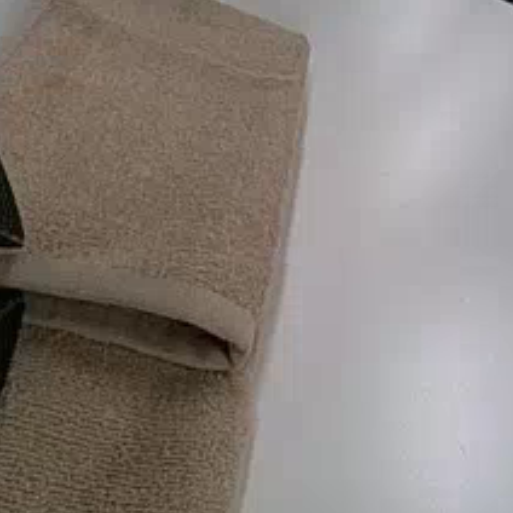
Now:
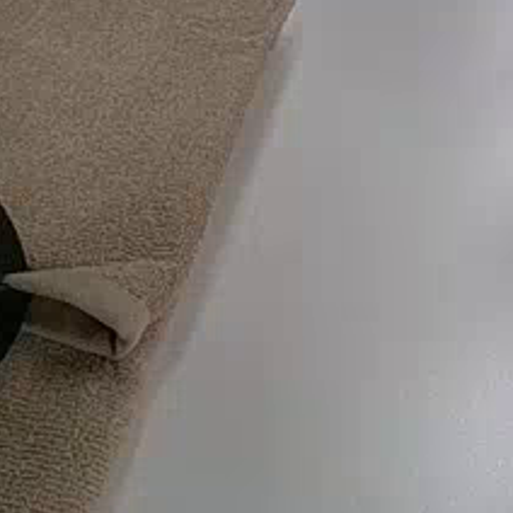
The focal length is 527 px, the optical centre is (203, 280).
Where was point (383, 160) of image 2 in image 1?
[391, 173]
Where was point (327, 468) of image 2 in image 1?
[424, 436]
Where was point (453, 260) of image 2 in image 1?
[466, 253]
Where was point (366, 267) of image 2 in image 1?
[404, 264]
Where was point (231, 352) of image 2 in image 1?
[323, 346]
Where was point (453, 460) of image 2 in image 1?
[512, 418]
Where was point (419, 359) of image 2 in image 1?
[465, 338]
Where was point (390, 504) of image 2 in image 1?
[478, 459]
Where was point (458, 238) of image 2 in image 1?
[465, 234]
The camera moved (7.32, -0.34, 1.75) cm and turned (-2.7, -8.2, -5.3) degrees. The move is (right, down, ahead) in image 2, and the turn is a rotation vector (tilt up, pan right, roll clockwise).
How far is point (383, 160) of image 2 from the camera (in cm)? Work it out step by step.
Match in image 1: (391, 173)
Lens distortion: small
Corrected for the turn = (391, 173) rotated by (2.7, 8.2, 5.3) degrees = (495, 162)
Shift in x = 495 - 383 = 112 px
Pixels from centre = 495 - 203 = 292 px
Depth = (focal length × move right - pixels from centre × move ahead) / shift = (527 × 7.32 - 292 × 1.75) / 112 = (3857.64 - 511) / 112 = 3346.64 / 112 = 29.9 cm
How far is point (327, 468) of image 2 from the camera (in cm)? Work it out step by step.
Match in image 1: (424, 436)
Lens distortion: small
Corrected for the turn = (424, 436) rotated by (2.7, 8.2, 5.3) degrees = (499, 444)
Shift in x = 499 - 327 = 172 px
Pixels from centre = 499 - 203 = 296 px
Depth = (focal length × move right - pixels from centre × move ahead) / shift = (527 × 7.32 - 296 × 1.75) / 172 = (3857.64 - 518) / 172 = 3339.64 / 172 = 19.4 cm
